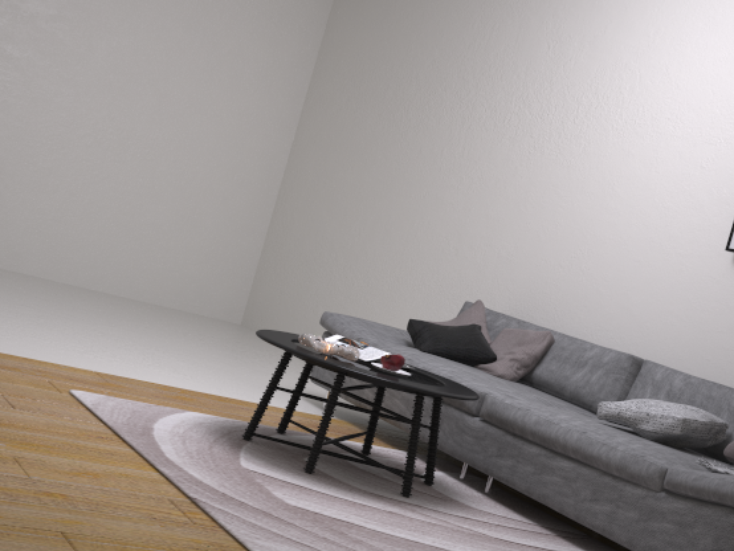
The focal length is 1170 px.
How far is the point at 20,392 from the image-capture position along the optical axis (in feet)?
14.4

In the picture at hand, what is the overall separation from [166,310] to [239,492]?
5499 millimetres

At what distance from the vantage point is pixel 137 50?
8968mm

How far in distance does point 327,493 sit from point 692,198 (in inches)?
109

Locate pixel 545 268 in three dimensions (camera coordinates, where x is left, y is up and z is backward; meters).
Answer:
(-1.02, 0.04, -6.77)

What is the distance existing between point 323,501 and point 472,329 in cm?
237

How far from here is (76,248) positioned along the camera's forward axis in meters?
8.98

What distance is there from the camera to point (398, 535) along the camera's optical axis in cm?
385

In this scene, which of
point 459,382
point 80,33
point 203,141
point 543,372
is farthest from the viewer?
point 203,141

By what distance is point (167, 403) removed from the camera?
5.08m

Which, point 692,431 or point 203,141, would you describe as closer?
point 692,431

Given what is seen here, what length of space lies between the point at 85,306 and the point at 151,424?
3.57 meters

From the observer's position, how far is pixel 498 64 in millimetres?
7598

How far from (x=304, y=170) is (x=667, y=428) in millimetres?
5264

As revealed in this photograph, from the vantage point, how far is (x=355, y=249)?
854 cm

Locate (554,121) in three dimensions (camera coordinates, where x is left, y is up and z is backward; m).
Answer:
(-1.11, 0.92, -7.00)

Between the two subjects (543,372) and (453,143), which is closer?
(543,372)

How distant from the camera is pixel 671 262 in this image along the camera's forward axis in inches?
236

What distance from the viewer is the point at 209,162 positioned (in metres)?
9.43

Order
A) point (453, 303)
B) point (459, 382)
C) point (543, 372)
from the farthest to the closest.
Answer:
point (453, 303), point (543, 372), point (459, 382)

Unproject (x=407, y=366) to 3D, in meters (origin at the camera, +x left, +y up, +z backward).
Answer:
(-0.17, -0.39, -5.08)

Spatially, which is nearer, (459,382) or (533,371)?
(459,382)

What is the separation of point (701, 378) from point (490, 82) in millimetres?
2735
